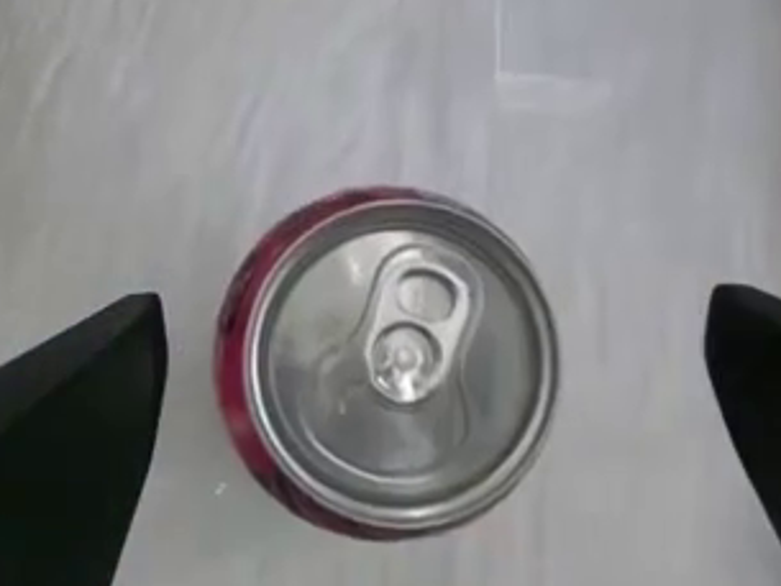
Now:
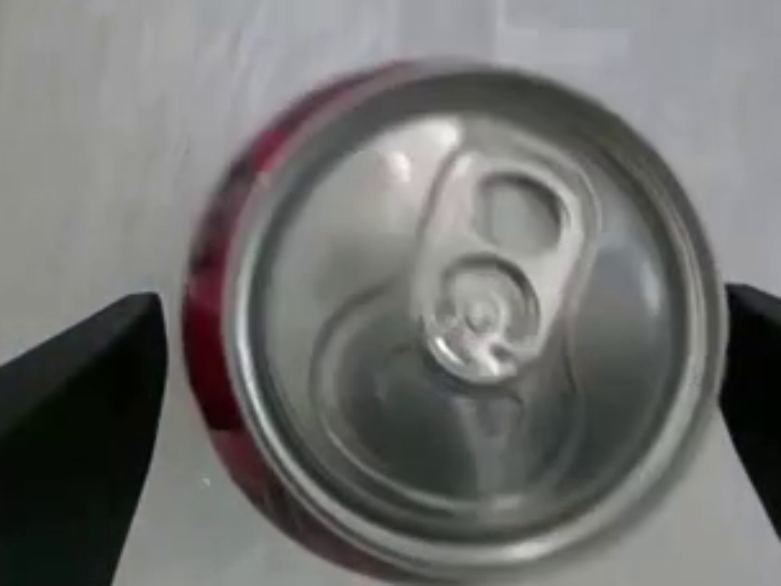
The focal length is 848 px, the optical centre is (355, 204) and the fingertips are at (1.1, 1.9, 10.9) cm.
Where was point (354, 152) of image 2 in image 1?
[324, 258]
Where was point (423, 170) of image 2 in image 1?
[367, 269]
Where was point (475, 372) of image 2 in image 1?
[400, 396]
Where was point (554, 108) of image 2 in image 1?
[454, 228]
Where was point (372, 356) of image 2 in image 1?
[336, 388]
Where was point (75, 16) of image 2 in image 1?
[114, 117]
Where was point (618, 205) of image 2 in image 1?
[494, 289]
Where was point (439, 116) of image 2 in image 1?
[379, 233]
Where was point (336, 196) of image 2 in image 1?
[312, 285]
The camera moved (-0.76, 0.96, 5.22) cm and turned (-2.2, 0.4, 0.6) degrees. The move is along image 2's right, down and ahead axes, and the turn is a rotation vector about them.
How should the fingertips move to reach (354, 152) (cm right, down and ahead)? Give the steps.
Match in image 1: (324, 258)
Lens distortion: small
With the camera's turn undone = (324, 258) rotated by (2.2, -0.4, -0.6) degrees = (319, 226)
Disparity in y = 226 - 152 = 74 px
Pixels from centre = 226 - 204 = 22 px
Depth = (focal length * move down - pixels from centre * move ahead) / disparity = (848 * 0.96 - 22 * 5.22) / 74 = (814.08 - 114.84) / 74 = 699.24 / 74 = 9.4 cm
Right of the camera = (x - centre x) * depth / focal length = (354 - 355) * 9.4 / 848 = 0.0 cm
Down from the camera = (y - centre y) * depth / focal length = (152 - 204) * 9.4 / 848 = -0.6 cm
From the fingertips = (right, down, depth) - fingertips = (0.0, -0.6, 9.4) - (1.1, 1.9, 10.9) = (-1.1, -2.5, -1.5) cm
Between the fingers? no
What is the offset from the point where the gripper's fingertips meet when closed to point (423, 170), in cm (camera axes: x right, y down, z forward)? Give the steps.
Match in image 1: (367, 269)
Lens distortion: small
With the camera's turn undone = (367, 269) rotated by (2.2, -0.4, -0.6) degrees = (362, 236)
Disparity in y = 236 - 170 = 66 px
Pixels from centre = 236 - 204 = 32 px
Depth = (focal length * move down - pixels from centre * move ahead) / disparity = (848 * 0.96 - 32 * 5.22) / 66 = (814.08 - 167.04) / 66 = 647.04 / 66 = 9.8 cm
Right of the camera = (x - centre x) * depth / focal length = (423 - 355) * 9.8 / 848 = 0.8 cm
Down from the camera = (y - centre y) * depth / focal length = (170 - 204) * 9.8 / 848 = -0.4 cm
From the fingertips = (right, down, depth) - fingertips = (0.8, -0.4, 9.8) - (1.1, 1.9, 10.9) = (-0.3, -2.3, -1.1) cm
Between the fingers? no
